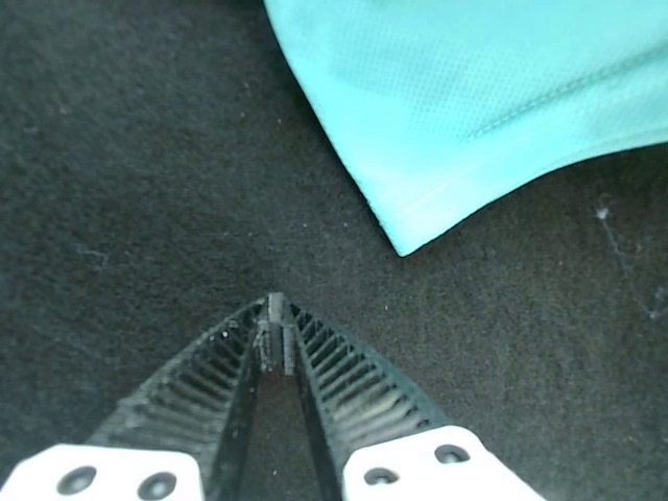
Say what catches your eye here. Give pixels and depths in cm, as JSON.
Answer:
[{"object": "teal shirt", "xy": [459, 116], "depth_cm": 15.2}]

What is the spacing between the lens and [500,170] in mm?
152

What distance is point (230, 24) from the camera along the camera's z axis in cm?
15.0

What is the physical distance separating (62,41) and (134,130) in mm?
35

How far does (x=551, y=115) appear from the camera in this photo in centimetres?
15.0

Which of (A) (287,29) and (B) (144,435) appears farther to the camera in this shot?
(A) (287,29)

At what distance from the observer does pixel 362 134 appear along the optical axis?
0.504ft

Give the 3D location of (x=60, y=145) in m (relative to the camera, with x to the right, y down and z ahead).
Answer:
(-0.081, -0.030, 0.147)

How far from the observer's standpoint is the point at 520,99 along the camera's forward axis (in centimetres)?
15.1

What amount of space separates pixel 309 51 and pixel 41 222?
0.323 feet

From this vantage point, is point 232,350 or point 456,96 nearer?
point 232,350

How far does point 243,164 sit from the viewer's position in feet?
0.497

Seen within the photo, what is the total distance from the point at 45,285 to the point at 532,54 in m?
0.165

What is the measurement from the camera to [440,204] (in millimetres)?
152

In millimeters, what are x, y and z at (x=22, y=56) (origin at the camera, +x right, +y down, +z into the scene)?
(-92, -58, 146)

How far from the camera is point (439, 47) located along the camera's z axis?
5.78 inches

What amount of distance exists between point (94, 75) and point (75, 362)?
0.089m
